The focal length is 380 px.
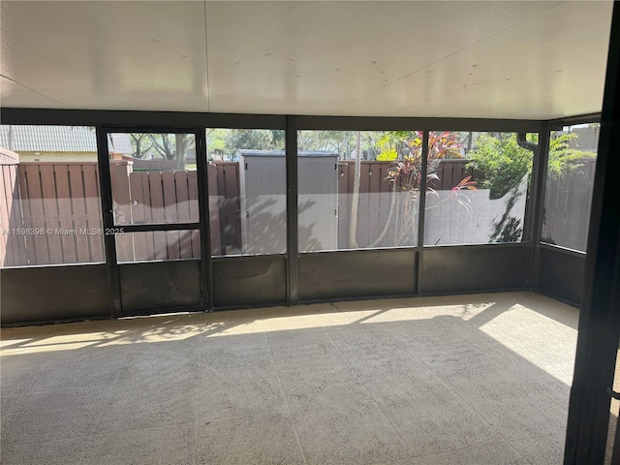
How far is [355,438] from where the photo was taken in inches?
86.4

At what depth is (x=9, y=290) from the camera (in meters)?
3.77

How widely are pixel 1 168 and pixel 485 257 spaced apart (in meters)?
5.32

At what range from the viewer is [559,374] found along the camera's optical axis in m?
2.86

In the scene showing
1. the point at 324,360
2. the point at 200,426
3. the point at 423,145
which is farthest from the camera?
the point at 423,145

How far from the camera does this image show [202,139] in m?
3.93

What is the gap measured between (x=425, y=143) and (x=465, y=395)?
2.84 metres

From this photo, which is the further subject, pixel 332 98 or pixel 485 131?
pixel 485 131

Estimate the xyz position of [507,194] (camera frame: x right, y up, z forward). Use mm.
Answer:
(2498, 485, 4852)

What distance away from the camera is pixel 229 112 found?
3898 mm

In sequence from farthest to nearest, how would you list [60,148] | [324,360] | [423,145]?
[423,145] > [60,148] > [324,360]

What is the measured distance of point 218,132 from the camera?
13.1ft

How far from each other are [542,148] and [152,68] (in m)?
4.52

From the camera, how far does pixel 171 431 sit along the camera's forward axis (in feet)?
7.40

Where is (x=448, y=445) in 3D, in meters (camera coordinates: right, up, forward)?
(0.77, -1.19, 2.13)

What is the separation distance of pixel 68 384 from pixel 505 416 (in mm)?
2985

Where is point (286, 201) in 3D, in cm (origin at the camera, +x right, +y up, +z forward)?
(-26, 34, 423)

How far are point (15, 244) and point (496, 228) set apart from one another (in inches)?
212

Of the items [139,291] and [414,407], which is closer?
[414,407]

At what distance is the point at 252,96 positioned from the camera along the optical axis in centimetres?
304

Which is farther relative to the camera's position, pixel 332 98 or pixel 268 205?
pixel 268 205

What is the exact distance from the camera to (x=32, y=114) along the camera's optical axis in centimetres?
353

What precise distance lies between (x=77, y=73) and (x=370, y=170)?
303 cm
